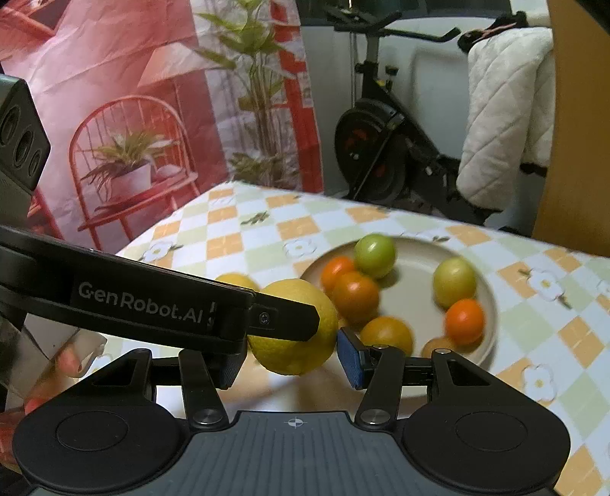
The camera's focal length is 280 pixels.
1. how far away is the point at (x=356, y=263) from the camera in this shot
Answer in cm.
28.3cm.
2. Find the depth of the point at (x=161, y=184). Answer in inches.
34.1in.
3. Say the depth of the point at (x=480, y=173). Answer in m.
0.565m.
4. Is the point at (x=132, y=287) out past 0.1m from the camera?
No.
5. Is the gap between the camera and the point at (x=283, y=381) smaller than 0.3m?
Yes.
